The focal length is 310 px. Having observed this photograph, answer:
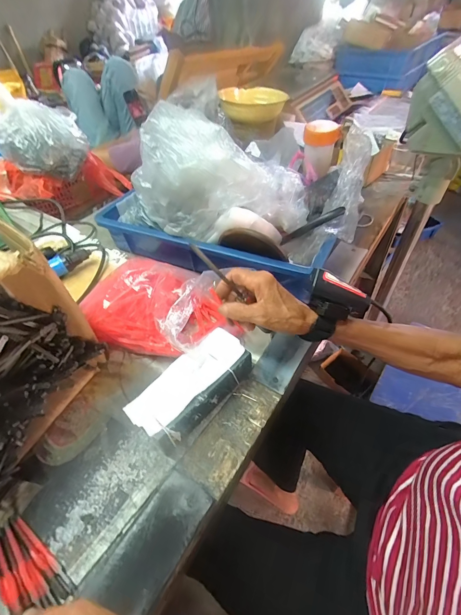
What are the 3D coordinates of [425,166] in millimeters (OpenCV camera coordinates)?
(381, -276, 605)

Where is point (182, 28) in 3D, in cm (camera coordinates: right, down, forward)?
(-29.1, -168.0, 186.1)

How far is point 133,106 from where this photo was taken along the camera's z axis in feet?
4.31

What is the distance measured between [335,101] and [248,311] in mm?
1103

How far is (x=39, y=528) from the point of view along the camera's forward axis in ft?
1.04

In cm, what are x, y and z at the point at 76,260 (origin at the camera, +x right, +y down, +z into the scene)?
(-28.8, -8.8, 57.7)

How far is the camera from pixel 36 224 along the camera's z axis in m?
0.72

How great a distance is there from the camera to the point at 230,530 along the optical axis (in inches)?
17.51

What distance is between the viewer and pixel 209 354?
1.287 ft

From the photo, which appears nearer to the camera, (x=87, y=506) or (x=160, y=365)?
(x=87, y=506)

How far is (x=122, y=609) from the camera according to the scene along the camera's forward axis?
0.871 feet

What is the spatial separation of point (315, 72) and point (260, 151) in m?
0.83

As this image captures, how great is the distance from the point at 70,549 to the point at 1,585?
56mm

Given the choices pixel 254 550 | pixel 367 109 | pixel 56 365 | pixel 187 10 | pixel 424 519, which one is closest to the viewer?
pixel 424 519

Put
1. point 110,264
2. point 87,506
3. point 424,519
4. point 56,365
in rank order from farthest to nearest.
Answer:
point 110,264 → point 56,365 → point 87,506 → point 424,519

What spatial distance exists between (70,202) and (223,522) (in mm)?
929

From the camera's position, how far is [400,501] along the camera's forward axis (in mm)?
342

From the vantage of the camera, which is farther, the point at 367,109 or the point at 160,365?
the point at 367,109

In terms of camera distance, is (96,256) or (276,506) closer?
(96,256)

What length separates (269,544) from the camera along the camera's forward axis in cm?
43.4

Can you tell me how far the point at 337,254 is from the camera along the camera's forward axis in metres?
0.56

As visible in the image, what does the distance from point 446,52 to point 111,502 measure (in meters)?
0.70
